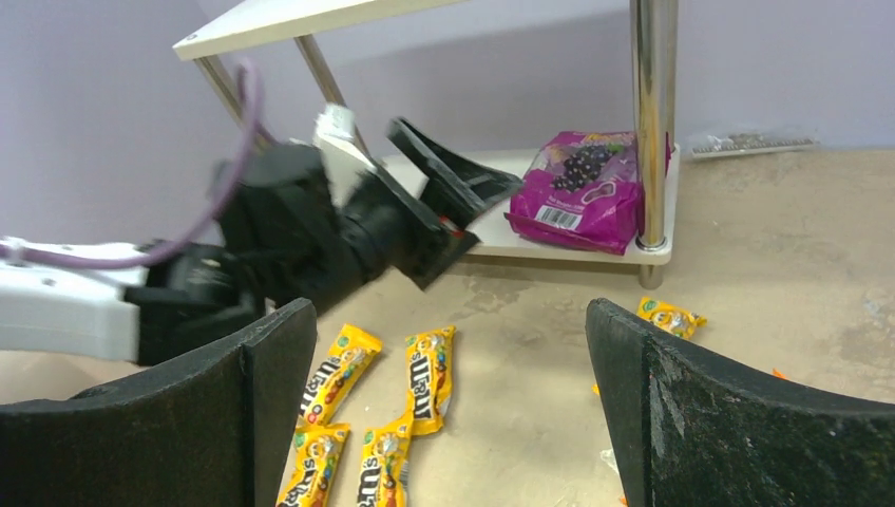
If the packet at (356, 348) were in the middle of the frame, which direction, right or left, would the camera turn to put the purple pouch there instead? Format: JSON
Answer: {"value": "right"}
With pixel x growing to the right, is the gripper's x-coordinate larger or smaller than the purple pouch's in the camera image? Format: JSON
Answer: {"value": "smaller"}
